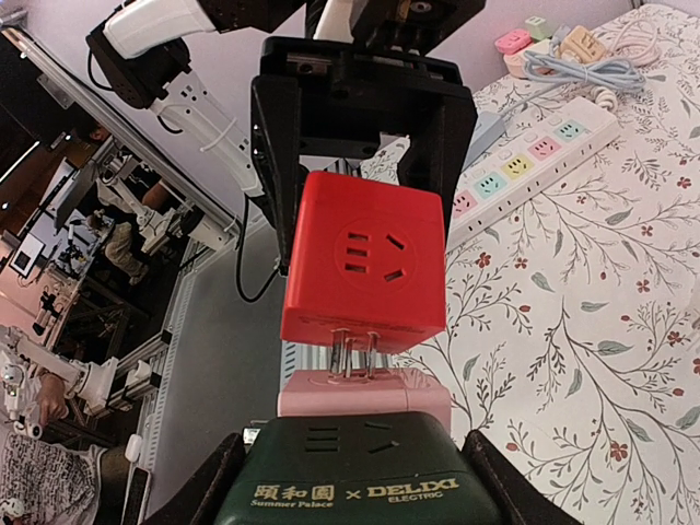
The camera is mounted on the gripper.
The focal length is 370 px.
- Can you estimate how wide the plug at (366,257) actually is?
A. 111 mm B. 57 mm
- B
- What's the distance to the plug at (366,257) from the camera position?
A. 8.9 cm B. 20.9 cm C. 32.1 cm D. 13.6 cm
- D
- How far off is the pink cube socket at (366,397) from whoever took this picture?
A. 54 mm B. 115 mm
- B
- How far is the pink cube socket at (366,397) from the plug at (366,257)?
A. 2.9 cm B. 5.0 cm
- B
